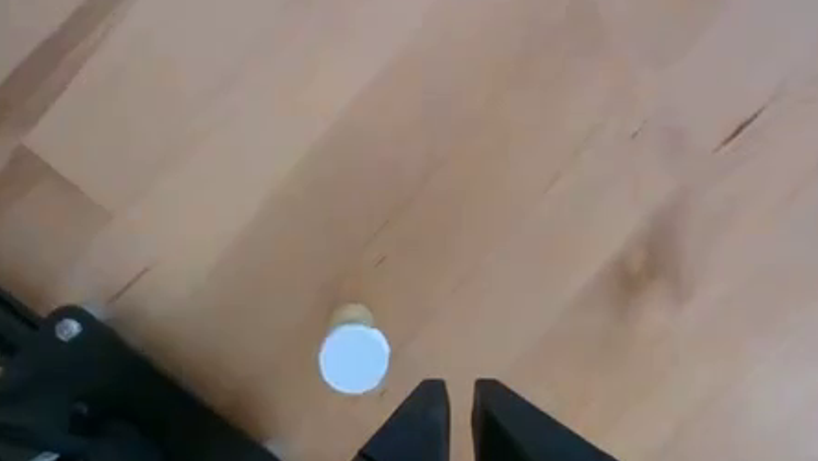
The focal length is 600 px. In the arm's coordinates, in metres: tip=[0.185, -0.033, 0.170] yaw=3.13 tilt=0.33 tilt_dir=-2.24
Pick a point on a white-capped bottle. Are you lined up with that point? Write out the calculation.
White-capped bottle: pixel (354, 358)
Spot straight below the gripper: (362, 331)
Error right in the image ≈ -0.003 m
Error up in the image ≈ -0.010 m
Image right, in the arm's axes = (cos(yaw), sin(yaw)) = (cos(3.13), sin(3.13)) = (-1.000, 0.012)
Image up, in the arm's axes = (-sin(yaw), cos(yaw)) = (-0.012, -1.000)
Move = error right × image right + error up × image up = -0.003 × (-1.000, 0.012) + (-0.010) × (-0.012, -1.000) = (0.003, 0.010) m
New position = tip + move = (0.185, -0.033) + (0.003, 0.010) = (0.188, -0.023) m
Length of the move = √(0.003² + 0.010²) = 0.010 m
Lined up (within 0.02 m)? 0.010 < 0.02, so yes
